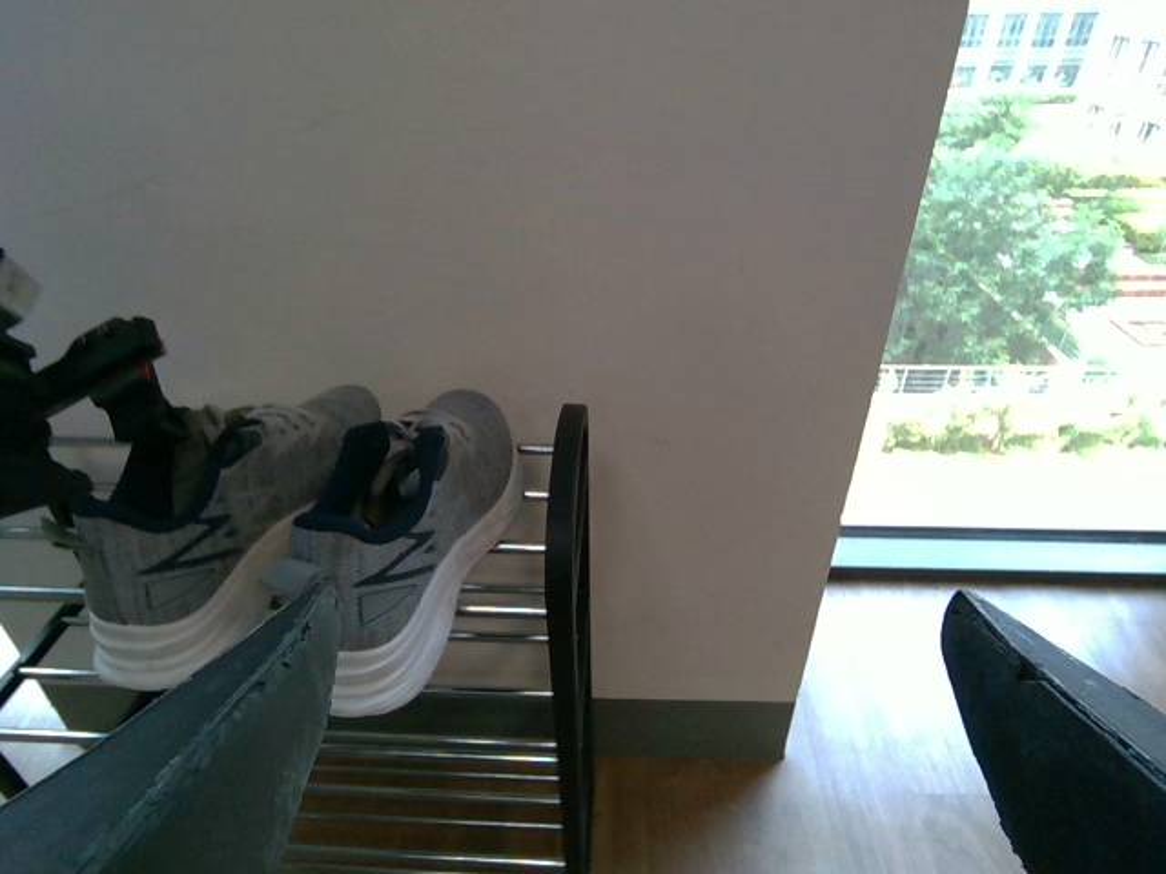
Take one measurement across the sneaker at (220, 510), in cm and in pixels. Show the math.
True size ≈ 24.1 cm
Edges: (91, 632), (352, 386)
Size in the image = √((352 − 91)² + (632 − 386)²) = 359 px
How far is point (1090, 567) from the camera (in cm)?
128.0
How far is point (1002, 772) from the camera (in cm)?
8.6
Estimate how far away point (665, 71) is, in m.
0.484
